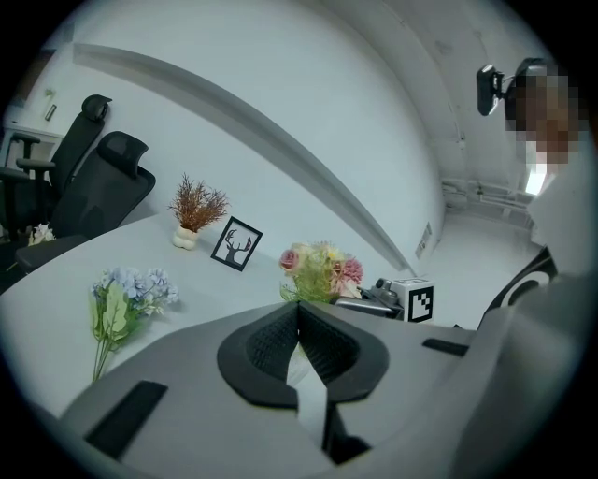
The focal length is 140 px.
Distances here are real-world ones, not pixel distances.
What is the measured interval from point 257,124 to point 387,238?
1526mm

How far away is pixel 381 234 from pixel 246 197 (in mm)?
1319

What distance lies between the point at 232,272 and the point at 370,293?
1.693 feet

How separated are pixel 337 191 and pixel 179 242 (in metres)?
1.06

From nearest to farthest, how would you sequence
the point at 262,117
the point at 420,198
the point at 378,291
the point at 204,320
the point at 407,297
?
the point at 407,297 < the point at 378,291 < the point at 204,320 < the point at 262,117 < the point at 420,198

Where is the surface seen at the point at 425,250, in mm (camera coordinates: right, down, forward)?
(2202, 231, 1911)

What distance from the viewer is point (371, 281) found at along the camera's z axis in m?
1.63

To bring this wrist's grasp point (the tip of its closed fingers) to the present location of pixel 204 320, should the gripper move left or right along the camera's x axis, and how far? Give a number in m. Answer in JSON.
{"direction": "left", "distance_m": 0.226}

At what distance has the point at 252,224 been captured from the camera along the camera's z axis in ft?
2.95

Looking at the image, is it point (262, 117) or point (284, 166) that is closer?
point (262, 117)

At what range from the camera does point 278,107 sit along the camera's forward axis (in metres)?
0.62

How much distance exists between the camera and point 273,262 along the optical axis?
38.05 inches

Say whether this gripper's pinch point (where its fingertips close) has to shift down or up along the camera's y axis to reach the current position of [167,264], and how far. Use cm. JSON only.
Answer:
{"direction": "down", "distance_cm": 3.1}

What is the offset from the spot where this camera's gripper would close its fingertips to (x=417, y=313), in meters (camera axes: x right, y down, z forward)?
(0.161, 0.055, 0.038)

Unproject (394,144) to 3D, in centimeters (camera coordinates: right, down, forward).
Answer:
(90.9, -85.9, 101.4)

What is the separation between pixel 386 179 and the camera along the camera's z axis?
1.07 metres

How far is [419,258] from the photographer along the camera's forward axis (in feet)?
6.08

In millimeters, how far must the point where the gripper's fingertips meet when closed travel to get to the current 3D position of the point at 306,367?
333

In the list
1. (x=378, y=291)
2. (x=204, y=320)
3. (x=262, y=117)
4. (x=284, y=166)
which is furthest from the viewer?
(x=284, y=166)

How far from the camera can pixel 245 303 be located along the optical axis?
42.1 cm

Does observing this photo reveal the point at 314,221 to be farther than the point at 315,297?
Yes

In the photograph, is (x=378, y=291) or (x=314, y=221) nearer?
(x=378, y=291)

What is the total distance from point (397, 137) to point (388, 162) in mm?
328

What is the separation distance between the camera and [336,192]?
106.9cm

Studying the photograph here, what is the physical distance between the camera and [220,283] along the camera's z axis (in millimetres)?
433

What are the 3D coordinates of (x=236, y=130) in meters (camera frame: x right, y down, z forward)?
(-0.366, -0.648, 0.699)

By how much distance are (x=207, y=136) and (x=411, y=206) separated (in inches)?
78.85
